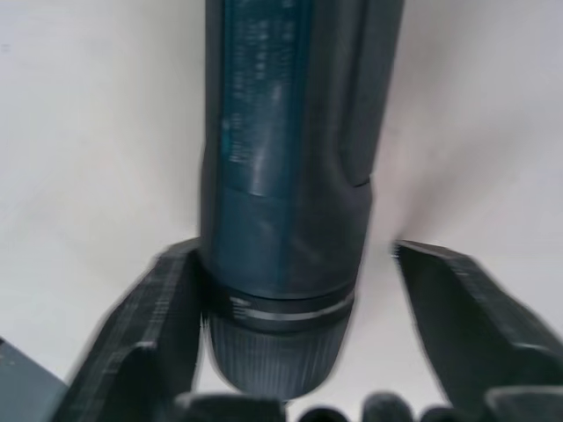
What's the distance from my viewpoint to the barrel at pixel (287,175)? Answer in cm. Around 6.3cm.
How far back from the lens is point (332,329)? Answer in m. Roughly 0.082m.
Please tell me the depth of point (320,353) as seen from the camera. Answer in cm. 8.4cm from the camera.
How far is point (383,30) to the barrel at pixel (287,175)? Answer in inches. Close to 1.2in.
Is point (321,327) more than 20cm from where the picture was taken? No.
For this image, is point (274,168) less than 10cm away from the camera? Yes.
